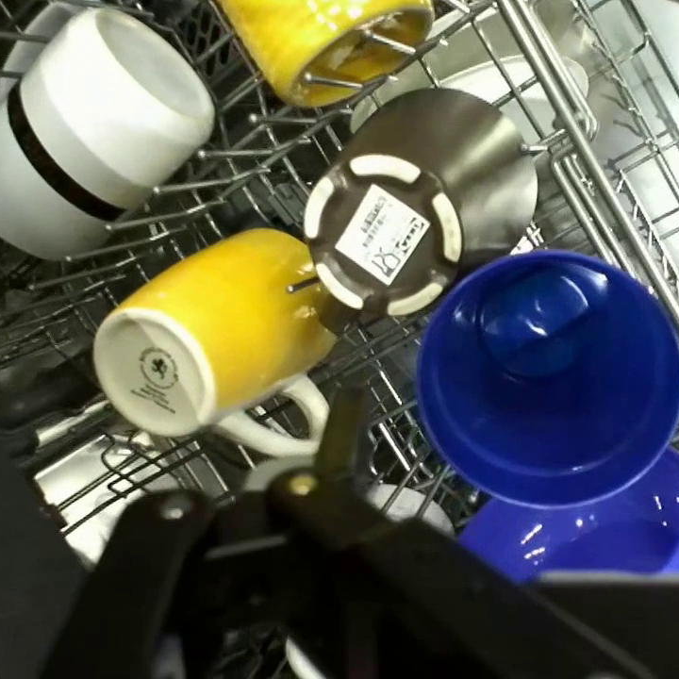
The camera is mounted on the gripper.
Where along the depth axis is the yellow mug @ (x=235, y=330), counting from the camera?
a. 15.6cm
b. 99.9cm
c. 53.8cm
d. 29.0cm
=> d
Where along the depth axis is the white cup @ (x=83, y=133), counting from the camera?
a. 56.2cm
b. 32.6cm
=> b
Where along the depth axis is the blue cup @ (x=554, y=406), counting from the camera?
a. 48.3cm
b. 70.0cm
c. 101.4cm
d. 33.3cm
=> d
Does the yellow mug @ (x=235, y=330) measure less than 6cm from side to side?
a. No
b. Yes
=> a
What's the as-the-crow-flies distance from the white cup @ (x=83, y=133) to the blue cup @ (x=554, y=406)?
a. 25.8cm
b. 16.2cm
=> a
